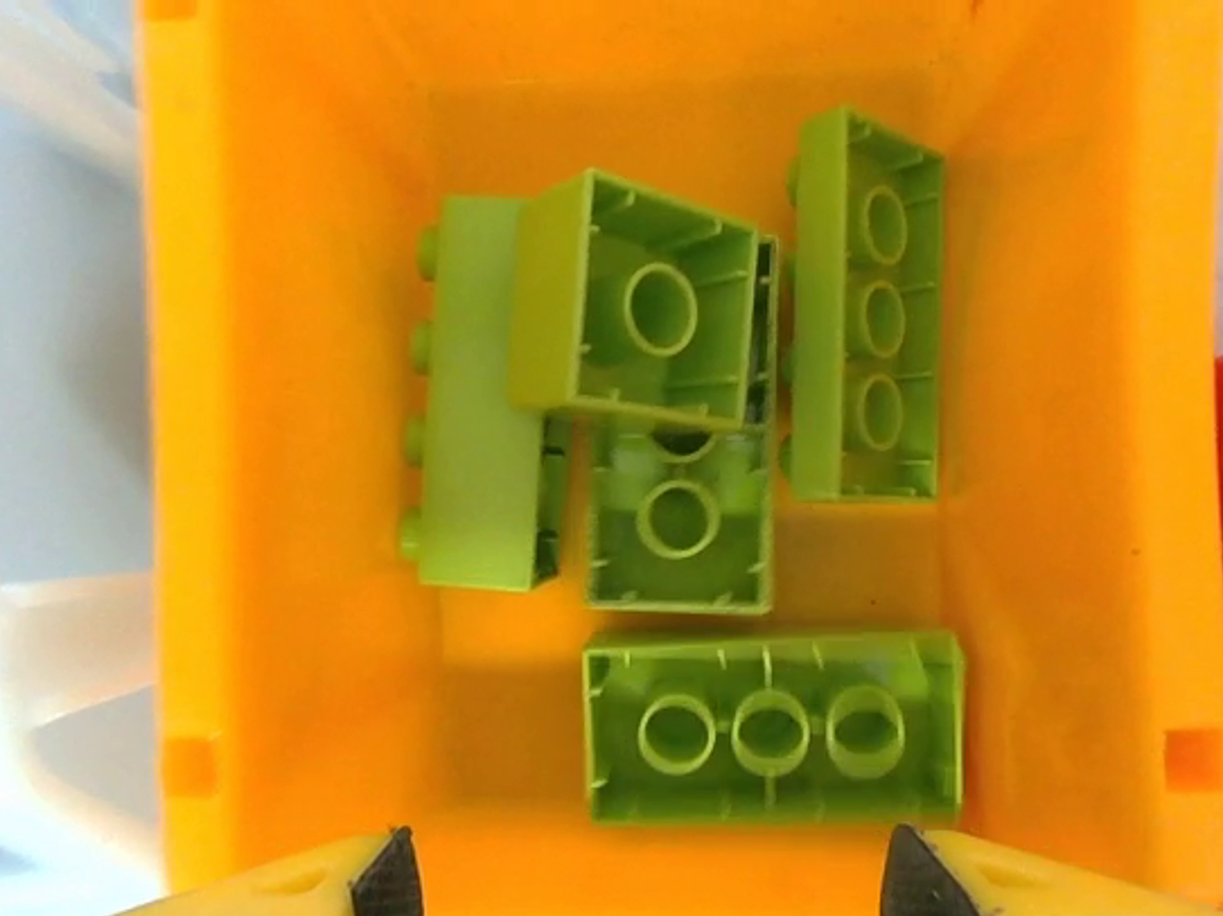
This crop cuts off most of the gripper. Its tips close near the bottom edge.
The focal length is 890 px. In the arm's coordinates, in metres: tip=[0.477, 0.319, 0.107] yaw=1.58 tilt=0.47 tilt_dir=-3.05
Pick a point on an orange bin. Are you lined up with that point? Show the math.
Orange bin: pixel (285, 452)
Spot straight below the gripper: (662, 755)
Error right in the image ≈ -0.047 m
Error up in the image ≈ 0.047 m
Image right, in the arm's axes = (cos(yaw), sin(yaw)) = (cos(1.58), sin(1.58)) = (-0.009, 1.000)
Image up, in the arm's axes = (-sin(yaw), cos(yaw)) = (-1.000, -0.009)
Move = error right · image right + error up · image up = -0.047 · (-0.009, 1.000) + 0.047 · (-1.000, -0.009) = (-0.047, -0.047) m
New position = tip + move = (0.477, 0.319) + (-0.047, -0.047) = (0.430, 0.272) m
Distance to move = √((-0.047)² + (-0.047)²) = 0.066 m
Lined up (within 0.02 m)? 0.066 ≥ 0.02, so no
